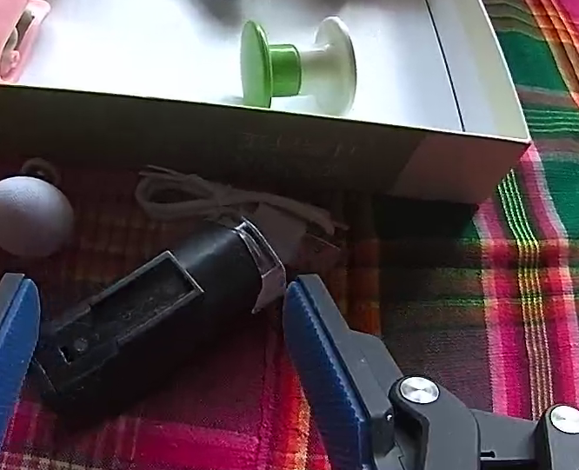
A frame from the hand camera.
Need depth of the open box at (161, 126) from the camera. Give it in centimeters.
13.7 cm
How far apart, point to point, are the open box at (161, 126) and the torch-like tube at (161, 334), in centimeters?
5.5 cm
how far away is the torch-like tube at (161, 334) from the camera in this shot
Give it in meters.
0.120 m
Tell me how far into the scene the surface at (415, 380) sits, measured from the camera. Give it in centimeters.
8.8 cm
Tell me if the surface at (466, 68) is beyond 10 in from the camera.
nope
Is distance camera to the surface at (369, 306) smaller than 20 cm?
yep
